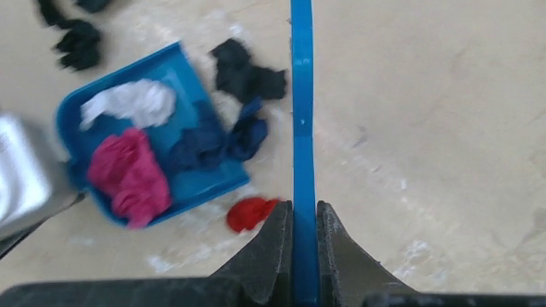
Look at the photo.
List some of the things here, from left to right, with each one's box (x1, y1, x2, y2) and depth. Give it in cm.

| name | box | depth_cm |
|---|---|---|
| blue plastic tray | [57, 43, 249, 225] | 33.9 |
| white cloth | [81, 79, 176, 130] | 32.2 |
| pink cloth | [87, 128, 171, 229] | 30.3 |
| navy blue cloth | [166, 98, 268, 173] | 32.4 |
| black cloth | [210, 39, 286, 104] | 33.5 |
| red cloth | [226, 197, 280, 233] | 33.7 |

